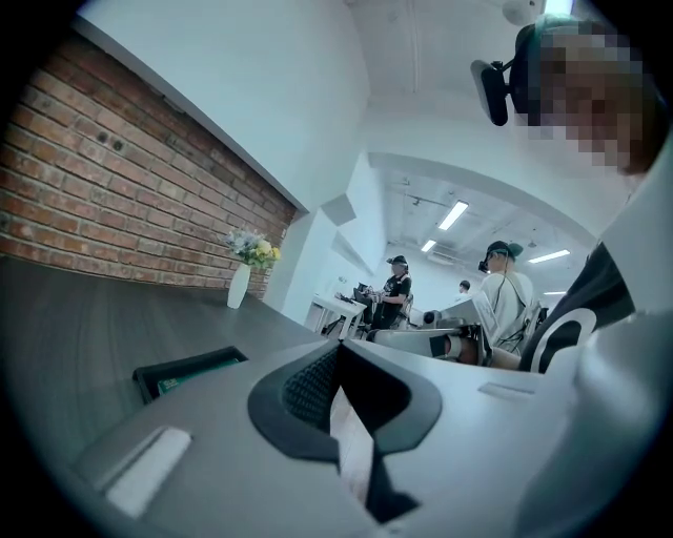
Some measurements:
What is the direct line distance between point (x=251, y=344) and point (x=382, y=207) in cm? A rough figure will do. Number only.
365
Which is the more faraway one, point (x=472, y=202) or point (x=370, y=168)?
point (x=472, y=202)
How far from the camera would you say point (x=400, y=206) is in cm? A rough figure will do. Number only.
366
